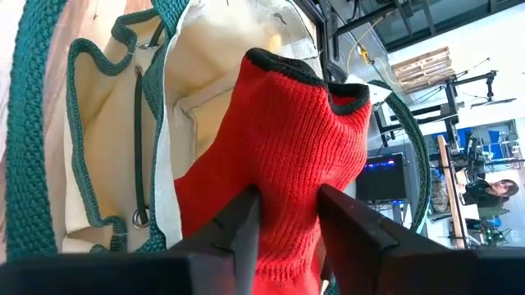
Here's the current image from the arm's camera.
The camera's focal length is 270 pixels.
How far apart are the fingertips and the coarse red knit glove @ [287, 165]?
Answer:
0.8 inches
